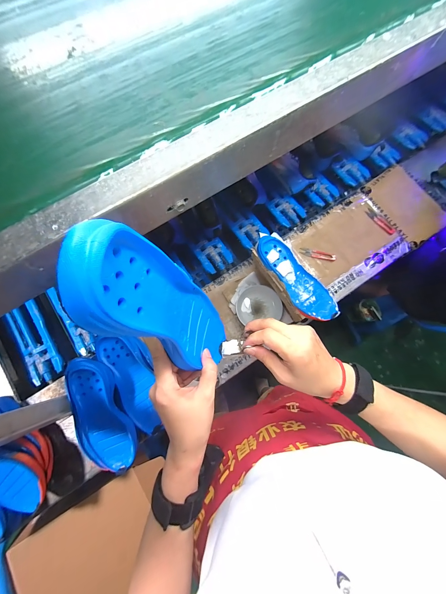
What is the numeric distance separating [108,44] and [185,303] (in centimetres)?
37.7

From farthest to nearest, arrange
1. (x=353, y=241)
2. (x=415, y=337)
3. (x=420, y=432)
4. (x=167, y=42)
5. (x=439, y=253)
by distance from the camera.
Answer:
1. (x=415, y=337)
2. (x=439, y=253)
3. (x=353, y=241)
4. (x=167, y=42)
5. (x=420, y=432)

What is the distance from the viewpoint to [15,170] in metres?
0.259

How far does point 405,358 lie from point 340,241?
1.091m

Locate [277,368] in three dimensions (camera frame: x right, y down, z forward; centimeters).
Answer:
(6.7, 8.9, 28.0)

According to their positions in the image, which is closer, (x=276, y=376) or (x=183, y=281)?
(x=183, y=281)

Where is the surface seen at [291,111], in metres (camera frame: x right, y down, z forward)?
(0.088, -0.239, 0.290)

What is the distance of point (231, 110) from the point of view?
28.6cm

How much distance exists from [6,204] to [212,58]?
321 millimetres

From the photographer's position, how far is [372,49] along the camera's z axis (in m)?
0.316

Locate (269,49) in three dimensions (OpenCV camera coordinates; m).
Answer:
(0.065, -0.346, 0.315)

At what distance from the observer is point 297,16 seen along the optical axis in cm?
33.5

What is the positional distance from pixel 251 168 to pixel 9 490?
0.767 metres

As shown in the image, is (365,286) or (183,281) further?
(365,286)

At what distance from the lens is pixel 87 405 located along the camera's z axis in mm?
469

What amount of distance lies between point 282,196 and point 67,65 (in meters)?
0.599

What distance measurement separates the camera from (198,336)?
285mm

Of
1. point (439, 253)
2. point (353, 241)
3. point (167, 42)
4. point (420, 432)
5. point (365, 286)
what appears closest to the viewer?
point (420, 432)

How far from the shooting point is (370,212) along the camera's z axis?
0.685m

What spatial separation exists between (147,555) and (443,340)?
5.613ft

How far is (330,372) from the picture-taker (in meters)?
0.271

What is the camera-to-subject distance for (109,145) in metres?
0.267
